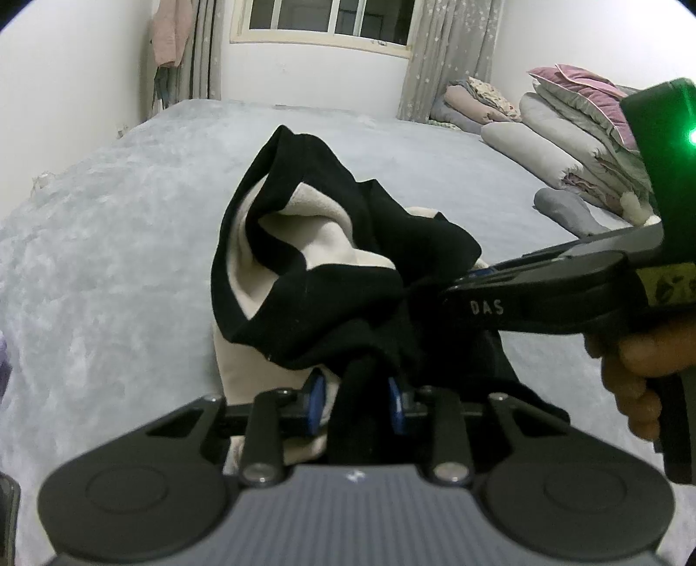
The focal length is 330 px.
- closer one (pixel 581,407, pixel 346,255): Pixel 346,255
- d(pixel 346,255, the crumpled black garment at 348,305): 3.3 centimeters
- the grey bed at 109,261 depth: 25.3 centimeters
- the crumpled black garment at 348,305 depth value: 14.5 centimeters
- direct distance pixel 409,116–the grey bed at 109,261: 243.8 centimeters
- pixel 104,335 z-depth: 18.9 centimeters
